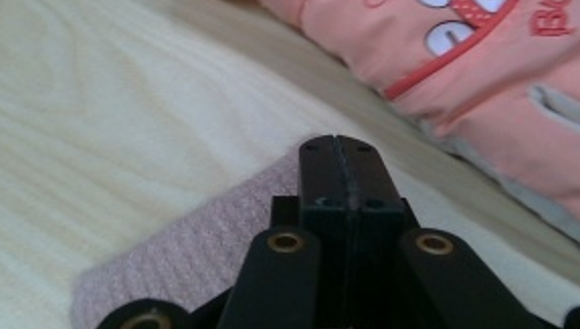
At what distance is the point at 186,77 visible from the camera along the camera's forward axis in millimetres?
146

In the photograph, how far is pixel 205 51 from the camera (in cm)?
15.0

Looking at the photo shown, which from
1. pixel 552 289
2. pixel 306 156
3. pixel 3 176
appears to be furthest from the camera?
pixel 3 176

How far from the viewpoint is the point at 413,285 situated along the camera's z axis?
0.06 m

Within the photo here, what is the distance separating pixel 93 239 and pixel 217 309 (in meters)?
0.07

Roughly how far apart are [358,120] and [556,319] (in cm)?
7.4

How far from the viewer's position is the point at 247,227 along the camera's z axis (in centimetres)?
10.2

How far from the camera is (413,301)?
0.06 metres

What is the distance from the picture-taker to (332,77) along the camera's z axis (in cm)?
14.3

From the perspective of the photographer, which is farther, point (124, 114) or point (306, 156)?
point (124, 114)

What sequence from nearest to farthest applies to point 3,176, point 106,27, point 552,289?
1. point 552,289
2. point 3,176
3. point 106,27

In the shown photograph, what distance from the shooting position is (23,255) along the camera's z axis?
0.409 feet

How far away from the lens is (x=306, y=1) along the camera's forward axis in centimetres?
12.3

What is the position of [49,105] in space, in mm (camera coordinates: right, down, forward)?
(-80, -20, 144)

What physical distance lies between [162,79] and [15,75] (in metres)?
0.05

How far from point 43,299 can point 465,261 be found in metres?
0.11

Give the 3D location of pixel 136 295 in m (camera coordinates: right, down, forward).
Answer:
(-0.033, 0.028, 0.095)

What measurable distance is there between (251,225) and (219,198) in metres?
0.03

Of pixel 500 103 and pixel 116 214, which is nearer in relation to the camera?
pixel 500 103

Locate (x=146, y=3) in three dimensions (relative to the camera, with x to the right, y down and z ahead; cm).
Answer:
(-5.3, -6.0, 16.0)

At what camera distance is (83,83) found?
0.482 ft

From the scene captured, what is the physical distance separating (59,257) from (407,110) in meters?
0.10
